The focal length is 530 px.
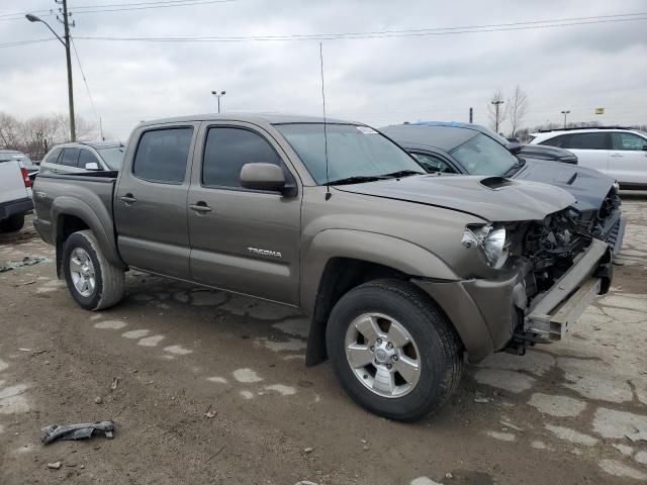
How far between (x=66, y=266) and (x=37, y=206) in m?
0.84

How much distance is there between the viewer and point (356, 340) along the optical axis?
320cm

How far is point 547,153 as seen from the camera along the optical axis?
8.92 metres

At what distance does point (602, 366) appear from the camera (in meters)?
3.76

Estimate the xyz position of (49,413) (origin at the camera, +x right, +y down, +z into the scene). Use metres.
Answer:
(-1.71, 1.07, 3.27)

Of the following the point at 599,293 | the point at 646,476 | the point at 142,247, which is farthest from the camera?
the point at 142,247

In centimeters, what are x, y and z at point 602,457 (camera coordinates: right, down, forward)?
(145, 112, 273)

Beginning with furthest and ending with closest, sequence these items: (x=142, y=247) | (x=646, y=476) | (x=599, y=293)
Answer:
(x=142, y=247)
(x=599, y=293)
(x=646, y=476)

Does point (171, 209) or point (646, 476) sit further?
point (171, 209)

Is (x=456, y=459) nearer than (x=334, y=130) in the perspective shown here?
Yes

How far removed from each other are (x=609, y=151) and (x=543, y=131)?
70.9 inches

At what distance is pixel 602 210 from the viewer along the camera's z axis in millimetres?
5664

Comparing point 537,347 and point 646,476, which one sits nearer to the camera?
point 646,476

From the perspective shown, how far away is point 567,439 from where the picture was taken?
9.52 ft

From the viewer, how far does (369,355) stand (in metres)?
3.13

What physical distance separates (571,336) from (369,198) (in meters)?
2.35

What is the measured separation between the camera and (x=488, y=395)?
342 cm

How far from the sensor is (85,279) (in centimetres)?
523

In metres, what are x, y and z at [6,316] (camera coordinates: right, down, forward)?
(-3.12, 0.73, 5.17)

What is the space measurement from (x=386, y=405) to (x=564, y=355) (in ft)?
5.57

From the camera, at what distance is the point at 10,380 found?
3.76 m

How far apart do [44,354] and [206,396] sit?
5.39ft

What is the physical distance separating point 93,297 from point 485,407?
3772 mm
